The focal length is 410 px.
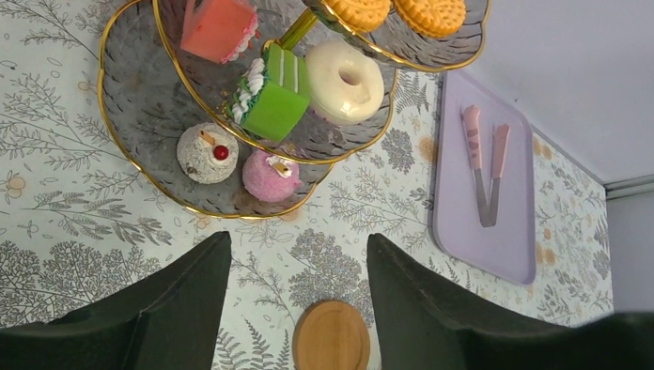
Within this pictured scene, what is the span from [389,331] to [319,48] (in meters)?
0.241

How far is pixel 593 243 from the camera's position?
2.551 feet

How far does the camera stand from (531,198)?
0.682 m

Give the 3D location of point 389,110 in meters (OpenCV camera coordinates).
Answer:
(0.049, -0.060, 0.326)

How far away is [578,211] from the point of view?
2.542 ft

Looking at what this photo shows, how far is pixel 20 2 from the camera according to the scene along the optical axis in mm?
320

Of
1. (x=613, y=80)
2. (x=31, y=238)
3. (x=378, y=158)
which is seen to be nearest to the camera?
(x=31, y=238)

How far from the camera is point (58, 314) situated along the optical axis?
283mm

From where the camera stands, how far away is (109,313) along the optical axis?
7.3cm

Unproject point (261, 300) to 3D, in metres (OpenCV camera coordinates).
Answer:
(-0.062, 0.109, 0.376)

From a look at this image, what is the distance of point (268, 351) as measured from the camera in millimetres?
367

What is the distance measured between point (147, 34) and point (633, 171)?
0.939 m

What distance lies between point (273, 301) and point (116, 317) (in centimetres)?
32.6

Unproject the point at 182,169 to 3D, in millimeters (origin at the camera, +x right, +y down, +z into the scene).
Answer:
(-132, -14, 363)

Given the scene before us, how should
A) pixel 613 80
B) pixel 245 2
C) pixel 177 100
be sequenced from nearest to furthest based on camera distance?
pixel 245 2 < pixel 177 100 < pixel 613 80

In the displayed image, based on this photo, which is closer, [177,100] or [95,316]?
[95,316]

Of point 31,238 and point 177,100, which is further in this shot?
point 177,100

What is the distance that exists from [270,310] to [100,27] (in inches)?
11.92

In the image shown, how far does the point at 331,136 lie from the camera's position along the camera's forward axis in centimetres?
31.7

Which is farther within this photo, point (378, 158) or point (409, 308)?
point (378, 158)

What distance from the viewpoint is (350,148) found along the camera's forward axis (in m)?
0.302

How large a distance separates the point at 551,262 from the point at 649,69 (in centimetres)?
32.7

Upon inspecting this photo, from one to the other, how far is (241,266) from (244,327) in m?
0.055
